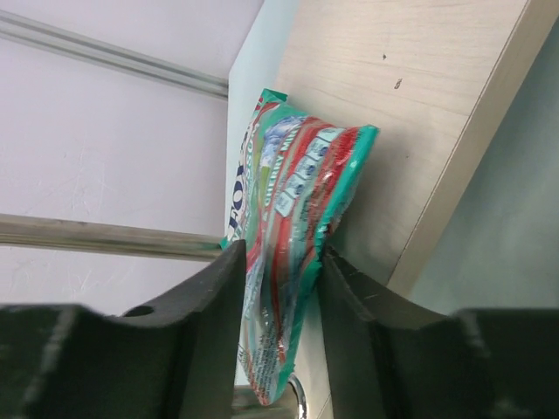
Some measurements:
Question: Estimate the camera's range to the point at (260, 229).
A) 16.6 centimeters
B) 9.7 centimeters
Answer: A) 16.6 centimeters

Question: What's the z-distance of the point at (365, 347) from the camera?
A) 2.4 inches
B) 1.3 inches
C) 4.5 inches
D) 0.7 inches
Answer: A) 2.4 inches

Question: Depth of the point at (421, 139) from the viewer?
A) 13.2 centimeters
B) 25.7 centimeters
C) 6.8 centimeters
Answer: A) 13.2 centimeters

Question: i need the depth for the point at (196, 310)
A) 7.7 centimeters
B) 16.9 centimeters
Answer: A) 7.7 centimeters

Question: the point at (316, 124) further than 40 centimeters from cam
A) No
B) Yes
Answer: A) No

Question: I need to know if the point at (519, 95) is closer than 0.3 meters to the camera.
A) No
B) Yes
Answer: B) Yes

